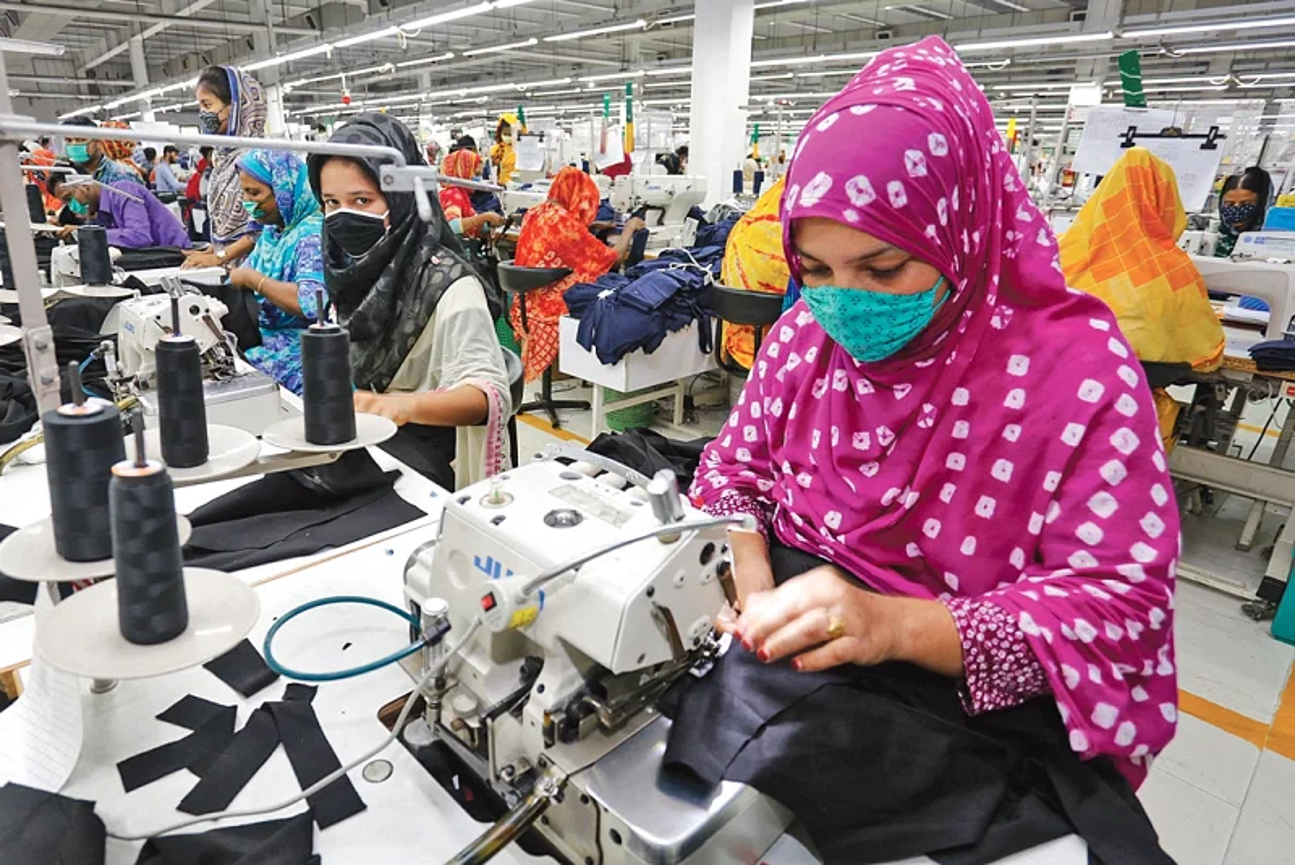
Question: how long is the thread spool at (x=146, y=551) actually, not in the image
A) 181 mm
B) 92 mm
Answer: A

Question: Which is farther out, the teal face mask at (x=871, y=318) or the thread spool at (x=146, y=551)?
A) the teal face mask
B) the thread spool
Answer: A

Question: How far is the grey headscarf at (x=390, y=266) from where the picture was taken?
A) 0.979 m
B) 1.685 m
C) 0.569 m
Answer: B

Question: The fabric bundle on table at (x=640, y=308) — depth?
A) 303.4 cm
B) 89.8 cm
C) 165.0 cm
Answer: A

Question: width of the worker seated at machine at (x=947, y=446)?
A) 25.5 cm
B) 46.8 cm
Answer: B

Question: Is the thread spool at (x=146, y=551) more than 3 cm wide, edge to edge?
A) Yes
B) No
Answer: A

